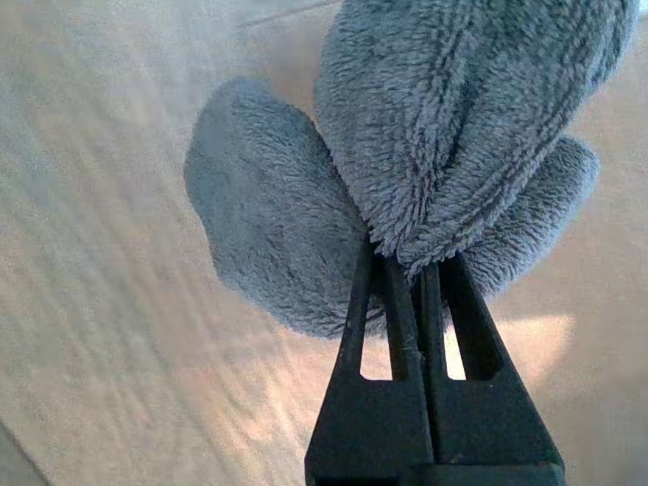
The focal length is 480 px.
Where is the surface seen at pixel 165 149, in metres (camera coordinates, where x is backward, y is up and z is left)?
(-0.285, 0.053, 0.090)

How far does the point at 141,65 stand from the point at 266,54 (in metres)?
0.066

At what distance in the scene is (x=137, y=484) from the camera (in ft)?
1.225

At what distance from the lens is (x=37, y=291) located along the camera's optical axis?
0.309 m

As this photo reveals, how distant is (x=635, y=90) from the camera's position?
0.948 feet

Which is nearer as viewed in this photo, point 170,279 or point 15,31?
point 15,31

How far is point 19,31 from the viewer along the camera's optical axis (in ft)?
0.848

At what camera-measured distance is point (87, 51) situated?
26.4 centimetres

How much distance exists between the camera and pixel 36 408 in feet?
1.116

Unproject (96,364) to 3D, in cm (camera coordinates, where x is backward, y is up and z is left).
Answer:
(-33.2, -8.2, 15.1)

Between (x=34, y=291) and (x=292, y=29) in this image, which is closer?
(x=292, y=29)

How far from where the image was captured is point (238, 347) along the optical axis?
0.337 meters

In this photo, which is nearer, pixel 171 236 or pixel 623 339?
pixel 171 236

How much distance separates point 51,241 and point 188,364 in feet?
0.377

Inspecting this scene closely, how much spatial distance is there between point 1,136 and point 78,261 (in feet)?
0.257

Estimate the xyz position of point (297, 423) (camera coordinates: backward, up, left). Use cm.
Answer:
(-36.6, -13.8, 2.0)

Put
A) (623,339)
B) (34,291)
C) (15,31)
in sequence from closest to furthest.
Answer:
(15,31), (34,291), (623,339)

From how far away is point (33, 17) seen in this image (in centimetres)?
25.7

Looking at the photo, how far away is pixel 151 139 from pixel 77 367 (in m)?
0.164

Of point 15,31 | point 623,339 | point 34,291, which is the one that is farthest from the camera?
point 623,339

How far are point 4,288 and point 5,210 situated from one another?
0.051m

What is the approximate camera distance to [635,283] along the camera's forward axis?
34.4 cm

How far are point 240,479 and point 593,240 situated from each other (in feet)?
1.070
